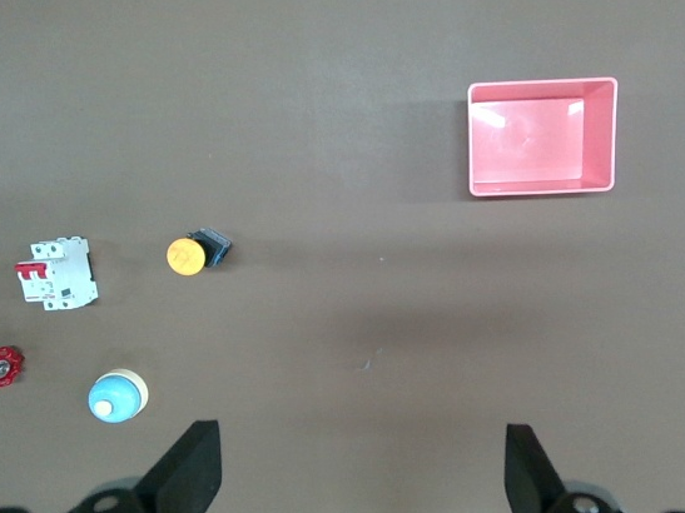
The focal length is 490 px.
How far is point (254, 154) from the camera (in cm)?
55.2
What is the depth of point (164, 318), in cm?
59.4
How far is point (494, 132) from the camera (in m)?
0.540
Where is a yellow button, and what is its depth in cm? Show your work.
Pixel: (187, 254)
Edges: (167, 257), (204, 257)
Size in the image = 204 - 167 = 37 px
Actual size ≈ 3.8 cm
Distance = focal length * actual size / size in the image = 490 * 3.8 / 37 = 50.3 cm
